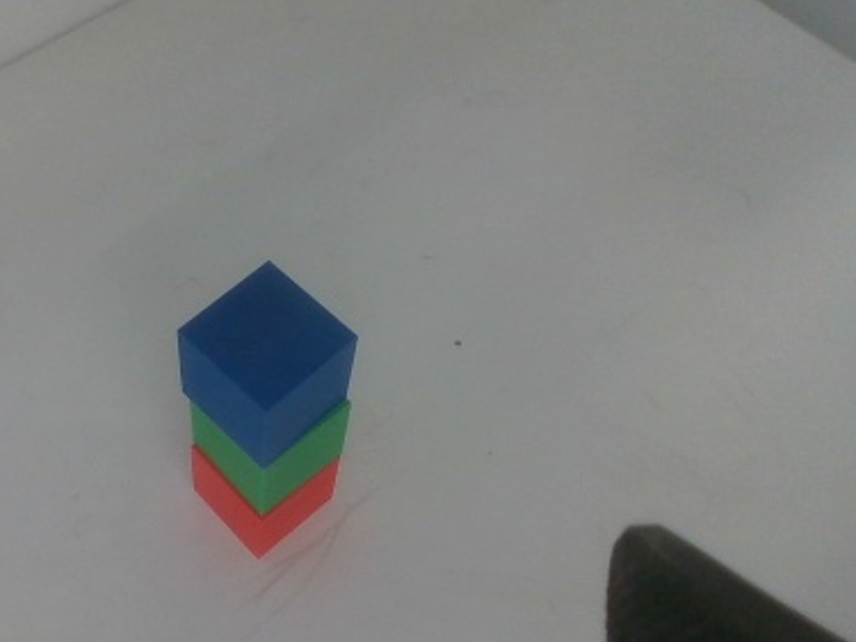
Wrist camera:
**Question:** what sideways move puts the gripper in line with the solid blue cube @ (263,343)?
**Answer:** 0.005 metres to the left

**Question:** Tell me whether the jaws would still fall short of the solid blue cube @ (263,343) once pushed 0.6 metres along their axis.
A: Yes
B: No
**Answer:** B

